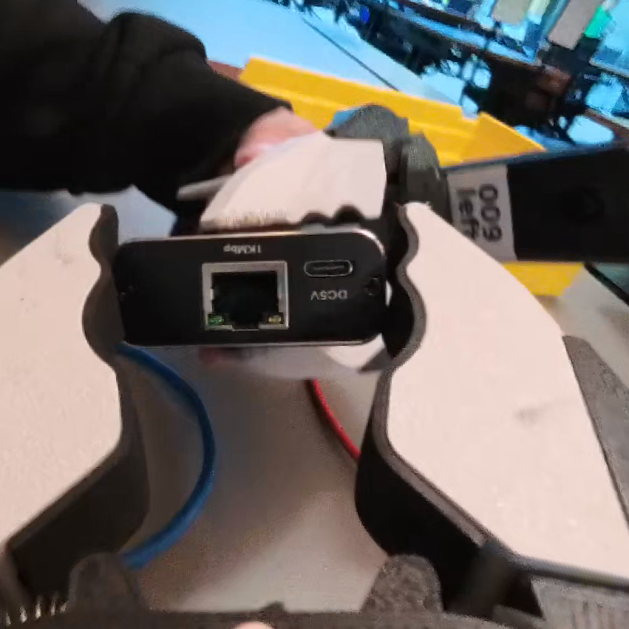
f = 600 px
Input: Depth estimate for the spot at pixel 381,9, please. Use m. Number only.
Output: 4.055
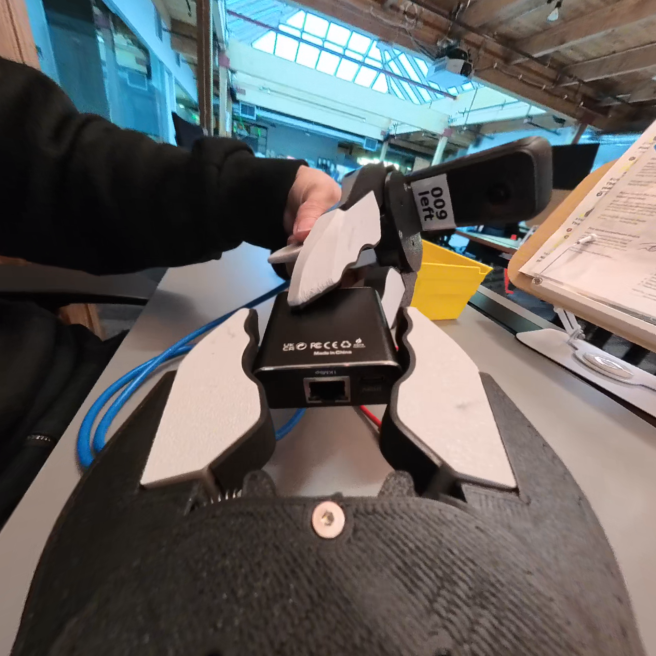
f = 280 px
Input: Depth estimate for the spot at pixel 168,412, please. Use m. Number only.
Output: 0.075
